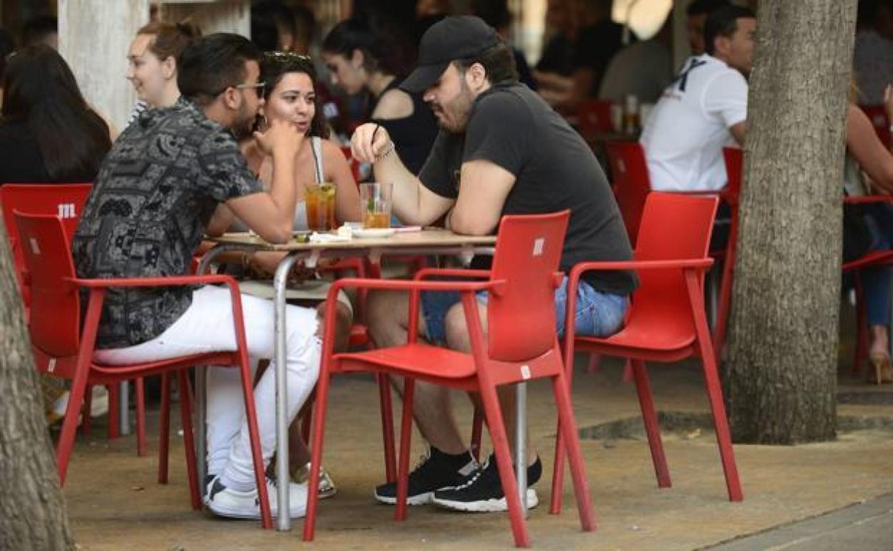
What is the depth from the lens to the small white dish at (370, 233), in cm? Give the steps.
Edges: (352, 233), (393, 232)
True size parallel to the image plane ≈ 12.0 cm
Size in pixels = sqrt((393 - 352)^2 + (233 - 232)^2) = 41 px
Focal length ≈ 3660 px
Depth = focal length * true size / size in pixels = 3660 * 12.0 / 41 = 1071.2 cm
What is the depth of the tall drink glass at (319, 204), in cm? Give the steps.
Edges: (320, 183), (319, 231)
True size parallel to the image plane ≈ 14.9 cm
Size in pixels = sqrt((320 - 319)^2 + (231 - 183)^2) = 48 px
Depth = focal length * true size / size in pixels = 3660 * 14.9 / 48 = 1136.1 cm
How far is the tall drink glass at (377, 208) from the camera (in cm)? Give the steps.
Edges: (374, 182), (377, 228)
True size parallel to the image plane ≈ 13.8 cm
Size in pixels = sqrt((377 - 374)^2 + (228 - 182)^2) = 46 px
Depth = focal length * true size / size in pixels = 3660 * 13.8 / 46 = 1098.0 cm
